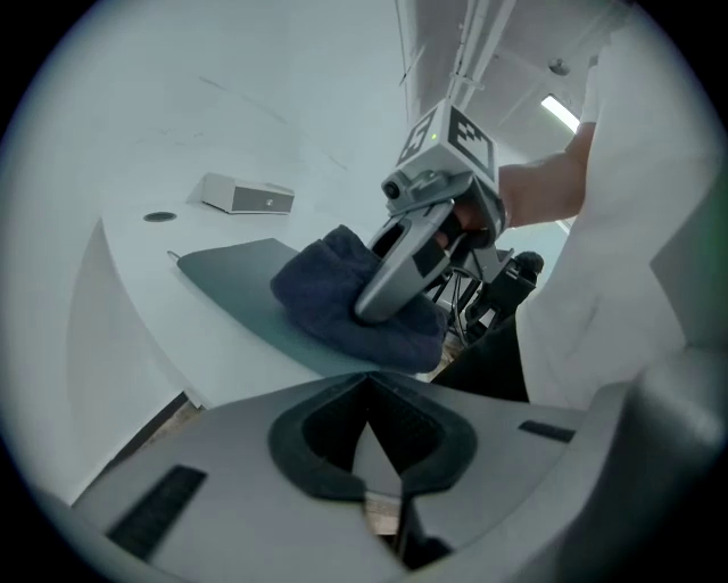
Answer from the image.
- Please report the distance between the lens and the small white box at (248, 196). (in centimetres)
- ~33.2 cm
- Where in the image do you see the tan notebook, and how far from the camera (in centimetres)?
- I can't find the tan notebook in this picture.
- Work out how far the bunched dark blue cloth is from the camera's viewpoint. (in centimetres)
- ~11.6 cm
